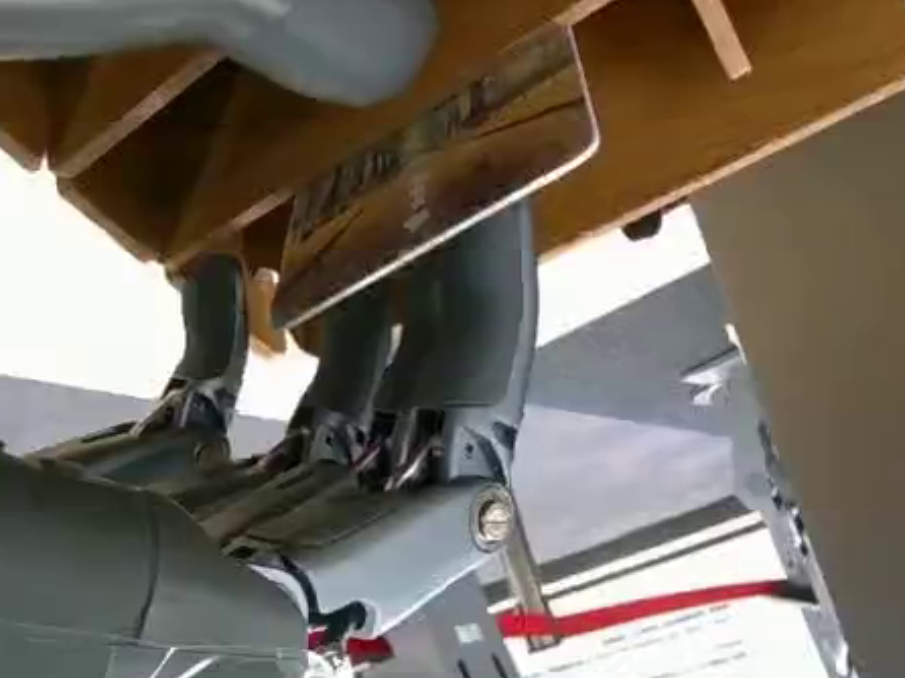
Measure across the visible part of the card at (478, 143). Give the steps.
Real size: about 5.4 cm
Edge pixels: (282, 255), (586, 82)
Size in the image = sqrt((586 - 282)^2 + (255 - 82)^2) = 350 px
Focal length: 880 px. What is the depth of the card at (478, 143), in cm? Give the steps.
Depth = focal length * real size / size in the image = 880 * 5.4 / 350 = 13.6 cm
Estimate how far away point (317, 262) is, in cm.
13.1
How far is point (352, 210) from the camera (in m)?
0.13
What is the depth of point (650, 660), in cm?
616.9
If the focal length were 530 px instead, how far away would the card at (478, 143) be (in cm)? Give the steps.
Depth = focal length * real size / size in the image = 530 * 5.4 / 350 = 8.2 cm
